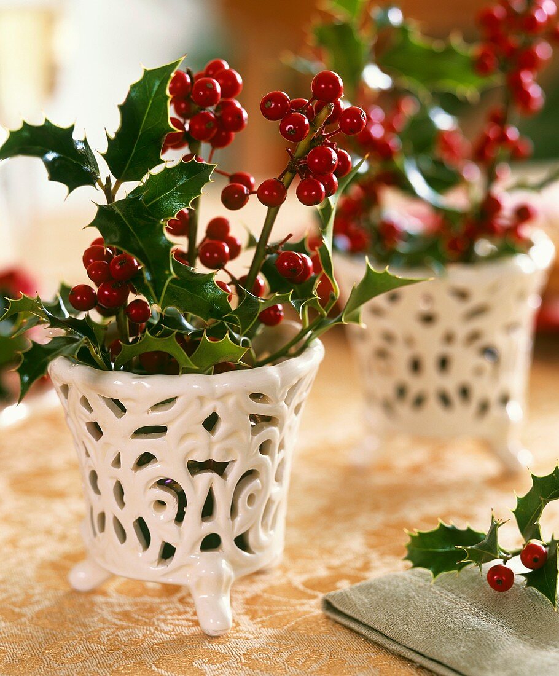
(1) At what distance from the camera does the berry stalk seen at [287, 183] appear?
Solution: about 42.0 centimetres
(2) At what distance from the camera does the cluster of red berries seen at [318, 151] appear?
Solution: about 40.4 centimetres
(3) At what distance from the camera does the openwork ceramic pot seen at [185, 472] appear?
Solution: about 42.5 centimetres
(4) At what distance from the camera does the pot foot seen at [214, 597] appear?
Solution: about 43.7 centimetres
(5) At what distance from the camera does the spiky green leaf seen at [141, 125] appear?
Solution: about 40.8 centimetres
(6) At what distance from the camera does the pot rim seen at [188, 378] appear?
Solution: about 41.2 centimetres
